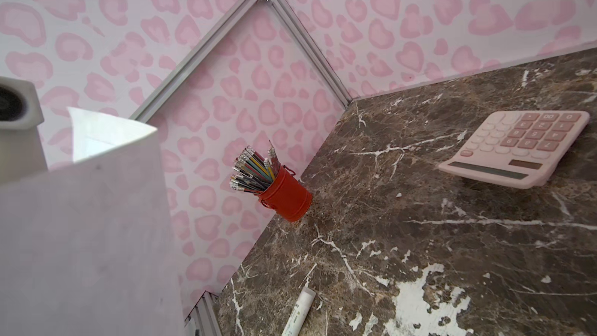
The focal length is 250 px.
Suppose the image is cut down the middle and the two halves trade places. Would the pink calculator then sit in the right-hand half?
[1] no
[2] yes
1
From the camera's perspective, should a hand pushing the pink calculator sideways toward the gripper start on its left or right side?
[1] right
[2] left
1
